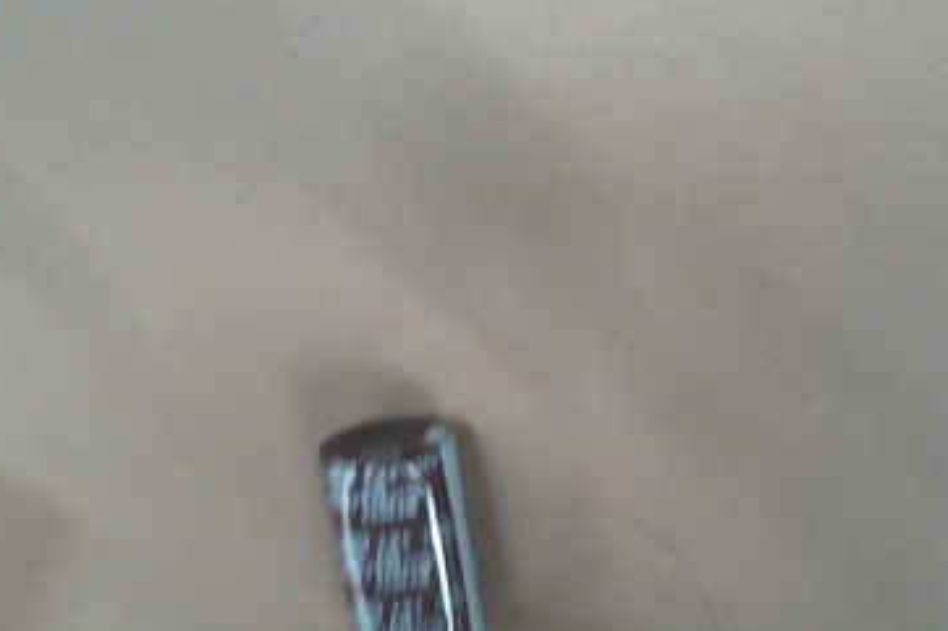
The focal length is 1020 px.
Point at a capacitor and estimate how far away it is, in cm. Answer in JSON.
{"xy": [404, 561], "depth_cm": 21.7}
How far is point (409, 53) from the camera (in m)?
0.212
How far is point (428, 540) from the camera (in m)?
0.216
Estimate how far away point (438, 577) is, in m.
0.218
